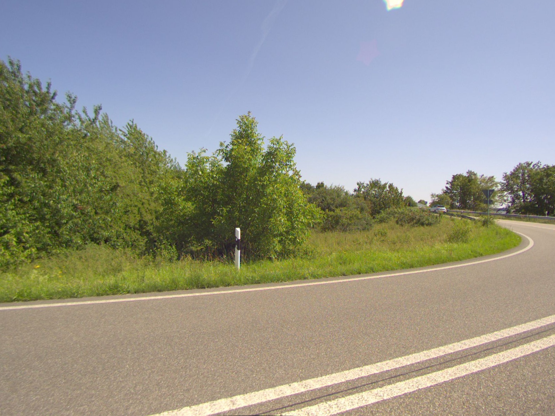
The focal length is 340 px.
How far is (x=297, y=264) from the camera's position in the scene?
9676mm

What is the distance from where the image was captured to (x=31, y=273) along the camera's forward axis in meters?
7.88

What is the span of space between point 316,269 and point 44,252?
359 inches

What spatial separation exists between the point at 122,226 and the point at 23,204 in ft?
13.6

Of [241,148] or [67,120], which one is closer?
[241,148]

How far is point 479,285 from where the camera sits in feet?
23.7

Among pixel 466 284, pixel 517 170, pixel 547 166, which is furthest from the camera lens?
pixel 517 170

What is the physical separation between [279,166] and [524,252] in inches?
383

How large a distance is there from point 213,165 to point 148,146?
14780 mm

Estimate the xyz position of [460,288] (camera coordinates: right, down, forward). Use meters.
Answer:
(3.64, 1.55, 7.02)

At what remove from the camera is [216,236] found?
12.0m

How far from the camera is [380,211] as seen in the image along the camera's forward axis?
48530 mm

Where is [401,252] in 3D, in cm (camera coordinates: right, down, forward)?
(443, 153, 1257)

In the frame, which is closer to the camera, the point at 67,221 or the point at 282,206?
the point at 282,206

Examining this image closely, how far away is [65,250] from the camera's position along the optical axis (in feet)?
36.7

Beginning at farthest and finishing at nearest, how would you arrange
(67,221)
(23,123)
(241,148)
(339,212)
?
1. (339,212)
2. (23,123)
3. (67,221)
4. (241,148)

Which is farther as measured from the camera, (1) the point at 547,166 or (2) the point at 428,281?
(1) the point at 547,166

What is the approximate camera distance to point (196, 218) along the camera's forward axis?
37.8 feet

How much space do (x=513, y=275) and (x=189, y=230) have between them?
9231 millimetres

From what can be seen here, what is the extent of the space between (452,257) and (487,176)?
66.3 metres

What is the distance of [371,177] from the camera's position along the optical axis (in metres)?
56.5

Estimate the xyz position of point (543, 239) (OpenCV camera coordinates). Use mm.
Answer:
(13698, 1560, 18472)

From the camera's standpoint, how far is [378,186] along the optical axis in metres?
56.0
